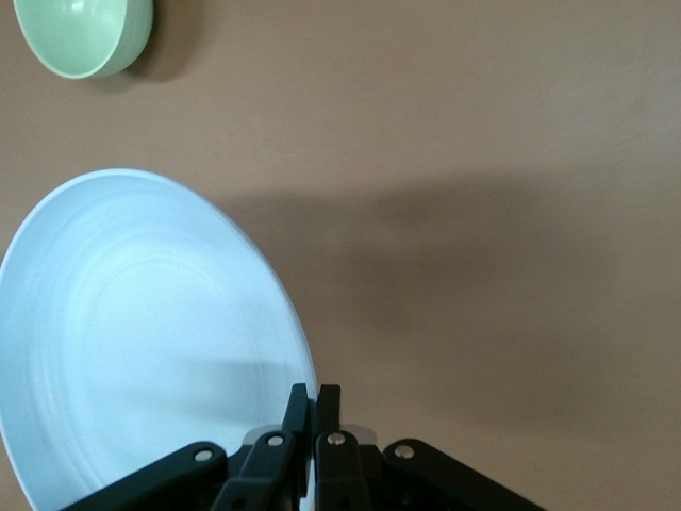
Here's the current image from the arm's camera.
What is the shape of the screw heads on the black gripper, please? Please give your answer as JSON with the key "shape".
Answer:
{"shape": "round"}
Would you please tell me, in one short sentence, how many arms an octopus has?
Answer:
An octopus has eight arms.
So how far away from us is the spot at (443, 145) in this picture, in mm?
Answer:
Its depth is about 309 mm.
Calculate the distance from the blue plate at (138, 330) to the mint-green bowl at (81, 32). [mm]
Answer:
They're about 347 mm apart.
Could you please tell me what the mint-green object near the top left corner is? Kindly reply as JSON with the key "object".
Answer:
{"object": "bowl"}
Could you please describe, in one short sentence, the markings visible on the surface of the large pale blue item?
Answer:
It has faint, curved concentric rings on its surface.
